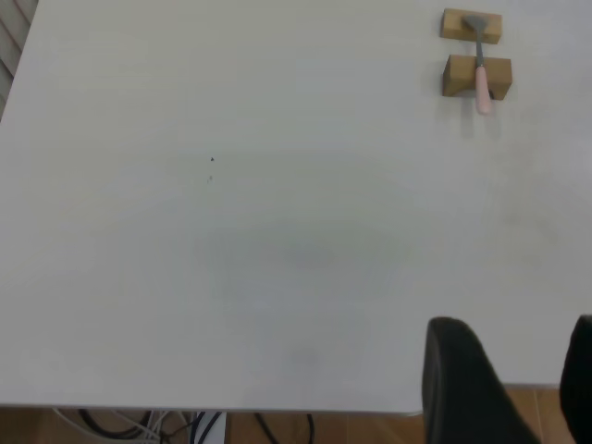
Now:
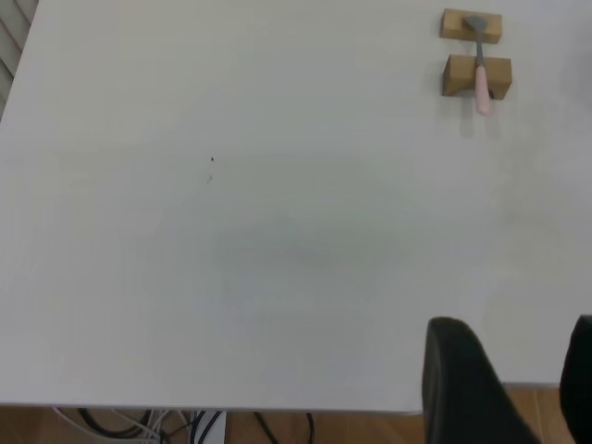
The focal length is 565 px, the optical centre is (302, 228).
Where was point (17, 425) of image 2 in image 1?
[16, 426]
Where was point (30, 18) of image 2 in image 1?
[29, 18]
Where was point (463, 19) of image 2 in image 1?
[463, 19]
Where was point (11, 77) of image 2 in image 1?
[11, 76]
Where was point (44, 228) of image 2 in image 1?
[43, 228]
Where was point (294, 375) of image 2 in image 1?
[293, 375]
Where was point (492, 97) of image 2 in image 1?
[492, 97]
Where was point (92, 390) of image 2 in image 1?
[91, 391]
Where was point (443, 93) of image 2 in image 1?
[443, 94]
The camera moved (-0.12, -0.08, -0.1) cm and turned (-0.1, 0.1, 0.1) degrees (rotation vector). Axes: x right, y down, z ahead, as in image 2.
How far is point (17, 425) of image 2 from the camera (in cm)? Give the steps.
Same point in image 1: (16, 426)
Lens distortion: small
Corrected for the turn = (16, 426) rotated by (0.1, -0.1, -0.1) degrees = (15, 426)
Disparity in x = 15 - 17 = -2 px, too small to triangulate
Estimated depth ≈ 118.6 cm
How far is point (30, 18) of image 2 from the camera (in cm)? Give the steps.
Same point in image 1: (29, 18)
Lens distortion: small
Corrected for the turn = (29, 18) rotated by (0.1, -0.1, -0.1) degrees = (27, 17)
Disparity in x = 27 - 30 = -3 px, too small to triangulate
Estimated depth ≈ 63.6 cm
